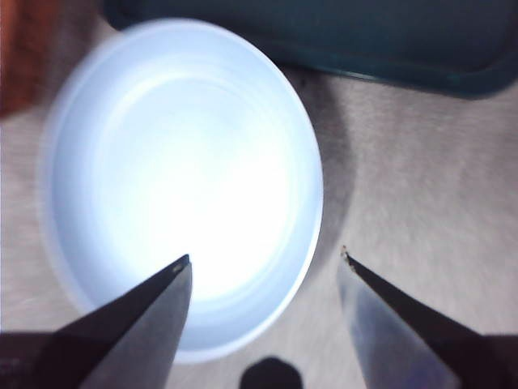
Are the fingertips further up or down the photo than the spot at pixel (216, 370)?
up
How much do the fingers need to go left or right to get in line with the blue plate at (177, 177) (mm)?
left by 59 millimetres
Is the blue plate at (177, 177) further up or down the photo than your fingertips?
up
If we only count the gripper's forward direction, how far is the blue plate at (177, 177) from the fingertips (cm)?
approximately 11.8 centimetres
